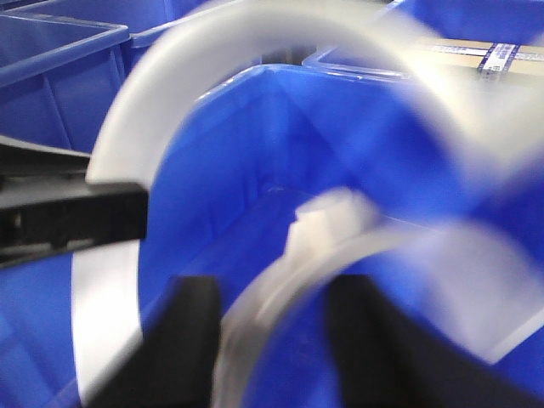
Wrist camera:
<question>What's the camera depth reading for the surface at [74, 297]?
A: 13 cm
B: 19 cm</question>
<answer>B</answer>
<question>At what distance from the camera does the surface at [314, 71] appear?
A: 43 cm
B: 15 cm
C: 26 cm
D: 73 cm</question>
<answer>A</answer>
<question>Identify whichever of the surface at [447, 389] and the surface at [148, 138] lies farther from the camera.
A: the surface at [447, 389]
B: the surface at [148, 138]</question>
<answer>B</answer>
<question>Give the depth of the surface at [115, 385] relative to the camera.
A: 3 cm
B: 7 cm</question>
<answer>B</answer>
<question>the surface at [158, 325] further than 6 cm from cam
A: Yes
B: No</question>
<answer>A</answer>
